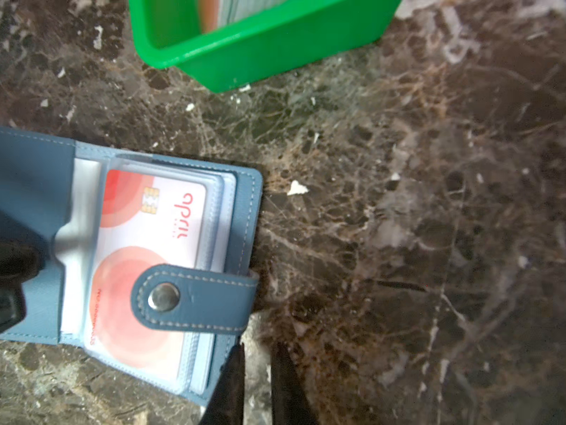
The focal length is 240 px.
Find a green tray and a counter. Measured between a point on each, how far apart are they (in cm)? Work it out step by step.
Green tray: pixel (249, 62), depth ≈ 9.2 cm
Counter: pixel (434, 184), depth ≈ 9.3 cm
Offset in the image plane ≈ 8.4 cm
Depth offset = 9.3 - 9.2 = 0.1 cm
Total distance = sqrt(offset in the image plane^2 + depth offset^2) = sqrt(8.4^2 + 0.1^2) = 8.4 cm
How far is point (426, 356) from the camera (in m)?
0.093
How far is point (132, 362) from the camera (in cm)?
10.7
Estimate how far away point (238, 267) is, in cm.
10.5
